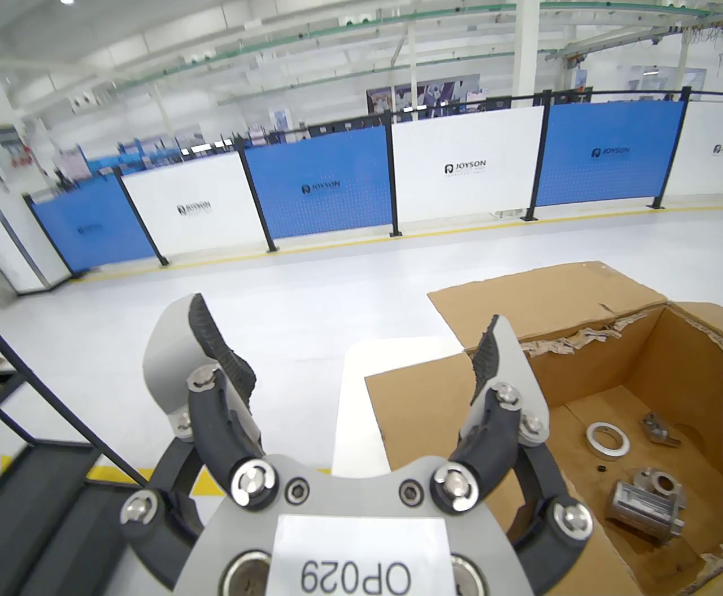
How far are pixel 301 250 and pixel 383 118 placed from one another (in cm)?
152.5

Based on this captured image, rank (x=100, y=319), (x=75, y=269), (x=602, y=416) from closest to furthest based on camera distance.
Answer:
(x=602, y=416), (x=100, y=319), (x=75, y=269)

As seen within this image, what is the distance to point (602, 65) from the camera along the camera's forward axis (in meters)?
7.127

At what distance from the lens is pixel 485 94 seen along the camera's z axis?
843.4 centimetres

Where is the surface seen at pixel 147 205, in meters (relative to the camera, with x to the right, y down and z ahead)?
(-2.284, -1.114, 2.910)

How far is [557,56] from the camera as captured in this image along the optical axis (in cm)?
771.2

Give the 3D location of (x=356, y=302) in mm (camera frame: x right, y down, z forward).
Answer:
(31, -18, 2007)

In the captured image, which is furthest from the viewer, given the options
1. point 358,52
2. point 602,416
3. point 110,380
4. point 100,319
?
point 358,52

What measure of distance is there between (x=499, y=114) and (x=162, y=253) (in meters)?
3.905

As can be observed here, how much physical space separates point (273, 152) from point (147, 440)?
2536 mm

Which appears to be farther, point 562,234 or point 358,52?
point 358,52

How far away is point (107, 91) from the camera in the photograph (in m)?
6.759

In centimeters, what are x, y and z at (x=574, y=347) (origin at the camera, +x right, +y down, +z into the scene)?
(26.9, 5.1, 31.6)

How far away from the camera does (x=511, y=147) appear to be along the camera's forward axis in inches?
97.24

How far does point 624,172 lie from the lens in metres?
2.512

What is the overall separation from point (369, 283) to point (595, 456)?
1936 mm

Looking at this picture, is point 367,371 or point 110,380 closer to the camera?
point 367,371

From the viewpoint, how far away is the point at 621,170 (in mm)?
2503

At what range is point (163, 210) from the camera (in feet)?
9.639

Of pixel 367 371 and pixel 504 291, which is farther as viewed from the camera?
pixel 367 371

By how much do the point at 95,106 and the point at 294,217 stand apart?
926.5 centimetres

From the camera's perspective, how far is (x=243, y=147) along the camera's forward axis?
2574mm

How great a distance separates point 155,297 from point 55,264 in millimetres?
1972
